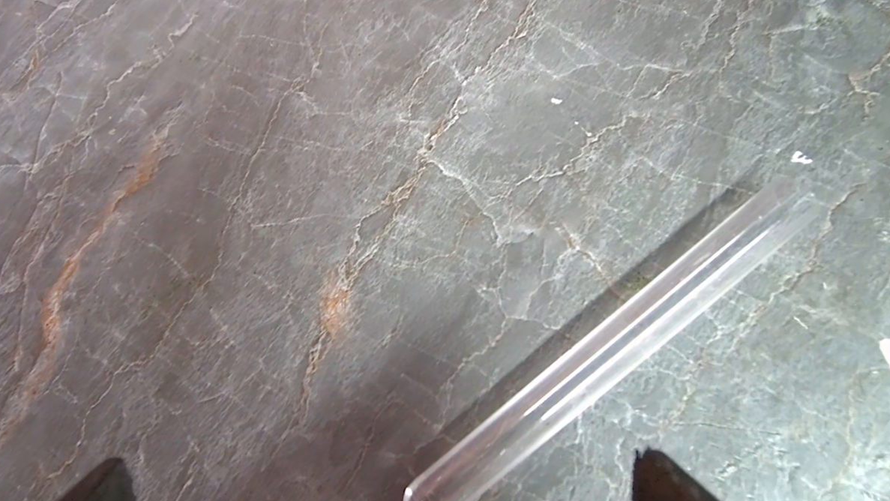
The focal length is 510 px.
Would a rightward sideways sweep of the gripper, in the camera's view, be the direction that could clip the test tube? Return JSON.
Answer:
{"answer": "yes"}
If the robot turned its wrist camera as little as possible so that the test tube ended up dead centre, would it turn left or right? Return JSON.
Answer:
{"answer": "right"}
